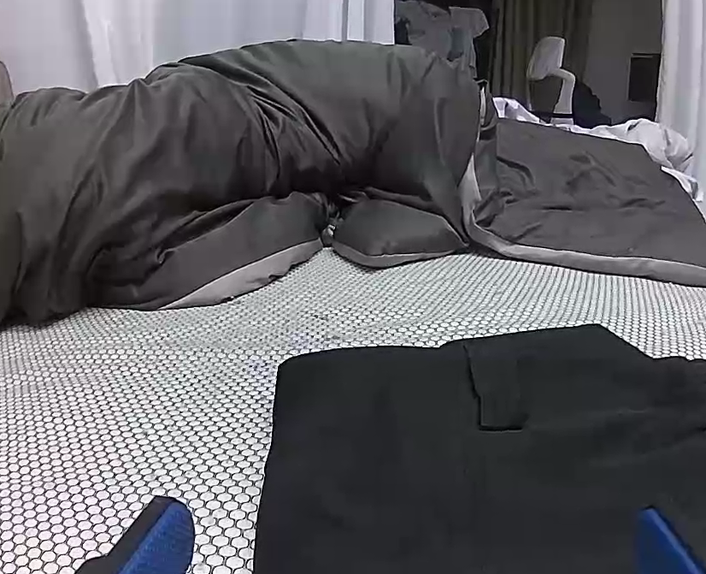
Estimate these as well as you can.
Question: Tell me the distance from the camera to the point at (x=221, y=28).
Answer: 265.9cm.

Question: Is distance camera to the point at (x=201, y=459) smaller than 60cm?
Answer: Yes.

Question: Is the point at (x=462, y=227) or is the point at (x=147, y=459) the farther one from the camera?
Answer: The point at (x=462, y=227).

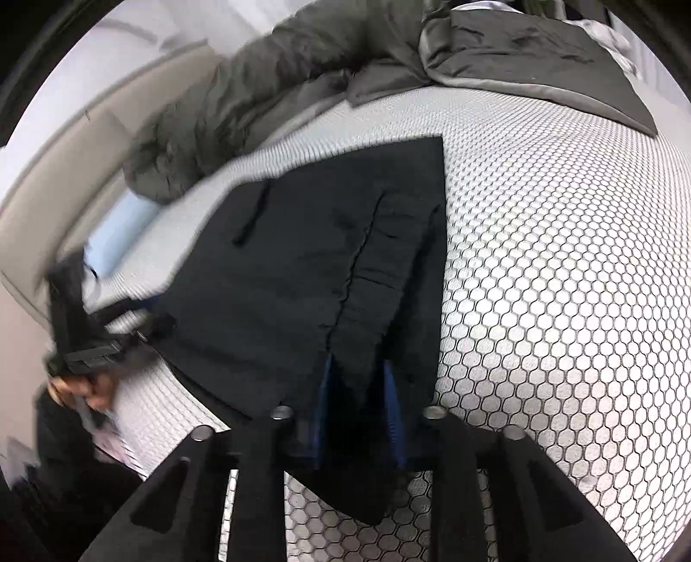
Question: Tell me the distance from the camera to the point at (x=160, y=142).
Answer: 64.7cm.

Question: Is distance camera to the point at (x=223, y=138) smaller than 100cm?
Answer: Yes.

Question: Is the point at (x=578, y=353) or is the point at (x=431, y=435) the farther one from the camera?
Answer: The point at (x=578, y=353).

